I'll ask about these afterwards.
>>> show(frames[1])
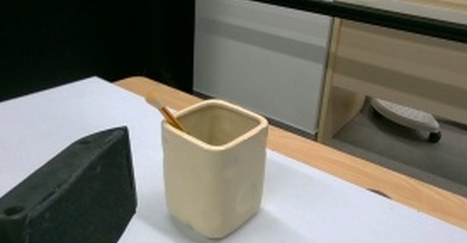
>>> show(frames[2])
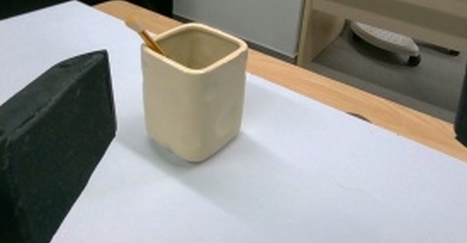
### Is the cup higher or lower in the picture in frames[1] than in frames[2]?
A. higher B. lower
B

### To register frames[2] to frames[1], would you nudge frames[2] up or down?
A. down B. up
A

